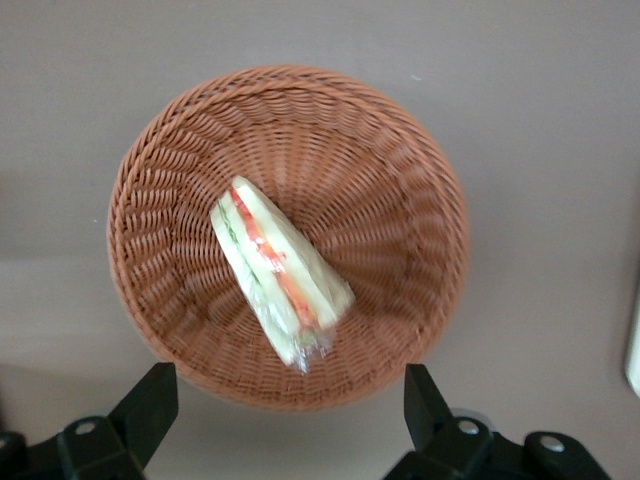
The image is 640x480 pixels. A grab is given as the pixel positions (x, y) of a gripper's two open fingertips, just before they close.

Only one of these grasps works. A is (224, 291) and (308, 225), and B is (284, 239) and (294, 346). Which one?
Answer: A

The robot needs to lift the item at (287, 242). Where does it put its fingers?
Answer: [[254, 335], [323, 253]]

